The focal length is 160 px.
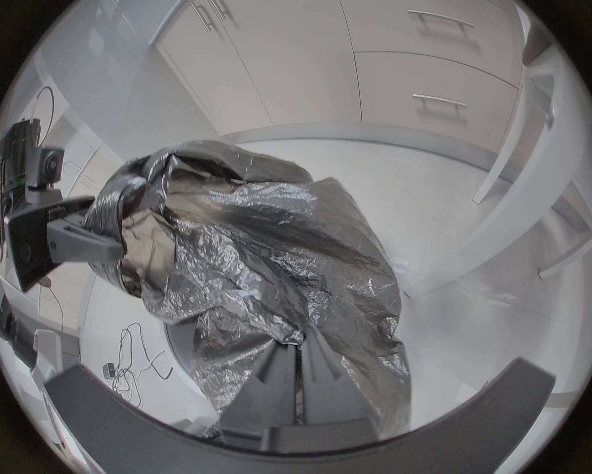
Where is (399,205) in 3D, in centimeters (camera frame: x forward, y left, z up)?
(38.7, -28.3, 8.7)

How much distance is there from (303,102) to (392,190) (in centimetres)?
42.1

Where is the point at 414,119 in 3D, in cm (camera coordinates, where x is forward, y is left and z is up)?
(32.3, -33.6, 33.3)

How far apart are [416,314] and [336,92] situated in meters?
0.626

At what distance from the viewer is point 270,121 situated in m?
0.589

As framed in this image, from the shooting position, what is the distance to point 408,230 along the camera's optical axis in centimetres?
35.0

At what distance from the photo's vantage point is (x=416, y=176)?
40.4cm

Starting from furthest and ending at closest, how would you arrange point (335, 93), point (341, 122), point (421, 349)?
point (341, 122) > point (335, 93) > point (421, 349)

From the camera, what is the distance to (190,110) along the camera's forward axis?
0.594 metres

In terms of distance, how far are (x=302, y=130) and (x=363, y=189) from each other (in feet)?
1.331

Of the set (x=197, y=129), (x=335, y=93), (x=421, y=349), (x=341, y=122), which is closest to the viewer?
(x=421, y=349)

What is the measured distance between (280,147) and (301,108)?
0.774ft

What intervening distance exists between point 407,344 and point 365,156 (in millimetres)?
565

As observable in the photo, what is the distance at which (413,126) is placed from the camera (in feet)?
1.122

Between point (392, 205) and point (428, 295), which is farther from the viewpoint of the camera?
point (392, 205)

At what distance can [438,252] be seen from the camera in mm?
301

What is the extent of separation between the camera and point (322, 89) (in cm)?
38.6

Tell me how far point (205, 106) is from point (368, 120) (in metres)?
0.780

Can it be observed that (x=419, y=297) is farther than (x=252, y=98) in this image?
No

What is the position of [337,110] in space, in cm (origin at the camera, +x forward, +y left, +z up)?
(43.5, -13.8, 42.0)

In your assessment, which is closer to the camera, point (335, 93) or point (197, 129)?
point (335, 93)

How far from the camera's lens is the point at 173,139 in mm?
595

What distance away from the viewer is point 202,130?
0.698 meters
